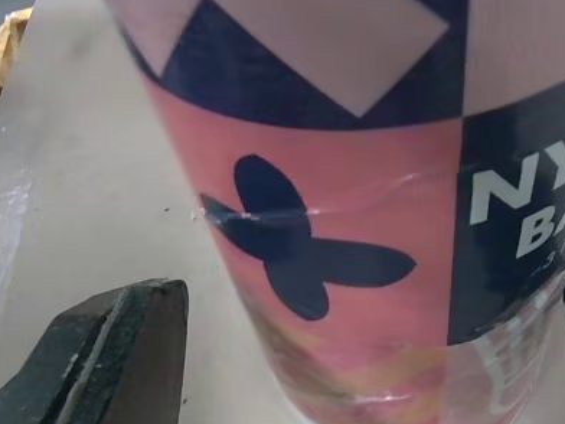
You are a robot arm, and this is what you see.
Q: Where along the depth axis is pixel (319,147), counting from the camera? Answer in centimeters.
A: From the lens, pixel (319,147) is about 6.1 cm away.
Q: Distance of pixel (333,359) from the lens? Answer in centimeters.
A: Pixel (333,359) is at a depth of 9.0 cm.
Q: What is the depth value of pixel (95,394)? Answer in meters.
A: From the viewpoint of this photo, pixel (95,394) is 0.063 m away.
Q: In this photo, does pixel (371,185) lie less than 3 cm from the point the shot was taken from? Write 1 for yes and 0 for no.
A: 0
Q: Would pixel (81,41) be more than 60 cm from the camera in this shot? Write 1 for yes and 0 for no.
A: 0
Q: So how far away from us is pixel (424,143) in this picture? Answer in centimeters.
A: The camera sees pixel (424,143) at a depth of 5.9 cm.
